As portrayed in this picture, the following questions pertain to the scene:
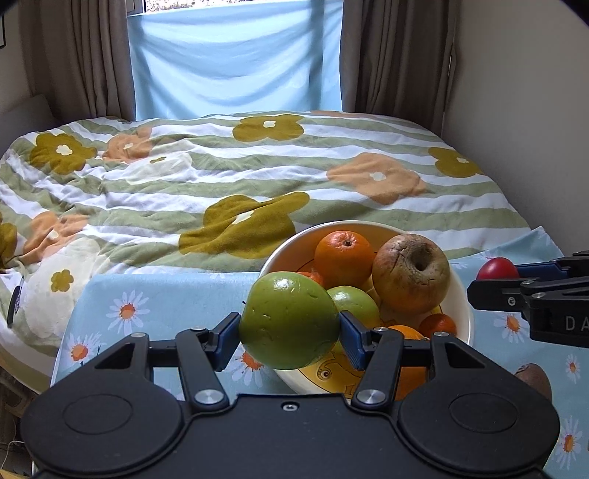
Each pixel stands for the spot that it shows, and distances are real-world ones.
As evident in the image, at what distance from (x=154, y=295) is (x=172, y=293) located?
0.85 inches

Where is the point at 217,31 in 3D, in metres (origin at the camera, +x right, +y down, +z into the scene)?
(-0.358, -1.108, 0.983)

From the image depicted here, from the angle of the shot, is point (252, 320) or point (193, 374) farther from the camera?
point (252, 320)

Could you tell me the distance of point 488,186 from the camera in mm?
681

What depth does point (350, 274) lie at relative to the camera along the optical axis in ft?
0.779

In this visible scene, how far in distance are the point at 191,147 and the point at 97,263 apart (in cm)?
51.5

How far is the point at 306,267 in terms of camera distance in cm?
26.9

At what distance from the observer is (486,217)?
1.950 feet

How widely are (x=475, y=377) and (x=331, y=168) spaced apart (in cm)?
77.4

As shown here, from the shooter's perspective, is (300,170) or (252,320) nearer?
(252,320)

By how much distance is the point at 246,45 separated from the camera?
1.060 m

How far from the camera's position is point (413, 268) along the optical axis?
0.207m

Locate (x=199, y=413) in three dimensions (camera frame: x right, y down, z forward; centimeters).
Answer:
(-2.2, 3.8, 5.6)

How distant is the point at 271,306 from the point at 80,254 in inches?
25.85

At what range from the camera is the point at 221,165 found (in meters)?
0.788

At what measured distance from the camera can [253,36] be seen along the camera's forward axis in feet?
3.380

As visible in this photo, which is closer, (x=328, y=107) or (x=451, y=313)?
(x=451, y=313)
